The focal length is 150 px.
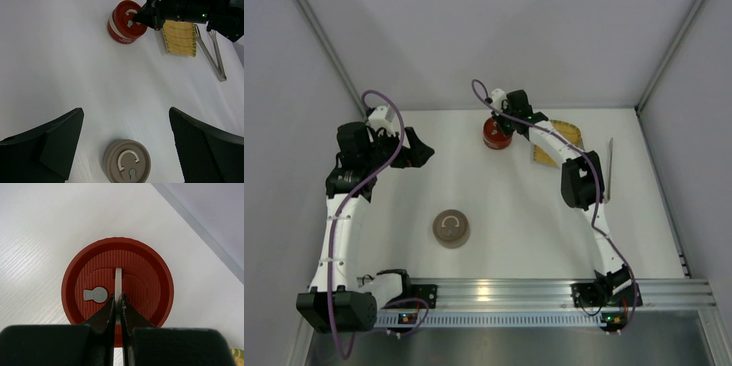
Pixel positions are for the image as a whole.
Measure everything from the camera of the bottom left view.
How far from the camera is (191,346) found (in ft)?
0.11

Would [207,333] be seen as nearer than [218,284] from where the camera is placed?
Yes

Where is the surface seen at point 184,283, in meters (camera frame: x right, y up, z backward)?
(0.100, -0.013, -0.236)

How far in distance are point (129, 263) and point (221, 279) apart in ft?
0.61

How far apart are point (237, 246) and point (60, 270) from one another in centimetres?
26.8

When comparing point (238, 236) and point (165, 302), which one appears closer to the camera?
point (165, 302)

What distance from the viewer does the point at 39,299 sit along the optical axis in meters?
0.21

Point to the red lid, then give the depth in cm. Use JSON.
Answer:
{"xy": [145, 270], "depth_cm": 14.8}

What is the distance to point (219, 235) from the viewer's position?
0.771 ft

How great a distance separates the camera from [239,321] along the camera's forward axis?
0.798 ft

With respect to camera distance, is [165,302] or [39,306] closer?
[165,302]

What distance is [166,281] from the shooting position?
0.476ft

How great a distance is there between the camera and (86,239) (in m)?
0.22

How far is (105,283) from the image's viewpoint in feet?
0.47

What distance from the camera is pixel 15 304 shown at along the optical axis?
204mm

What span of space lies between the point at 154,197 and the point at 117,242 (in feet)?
0.49

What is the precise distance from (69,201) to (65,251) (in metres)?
0.08

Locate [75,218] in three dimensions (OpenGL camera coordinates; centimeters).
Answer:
(-7.0, 8.6, -22.1)
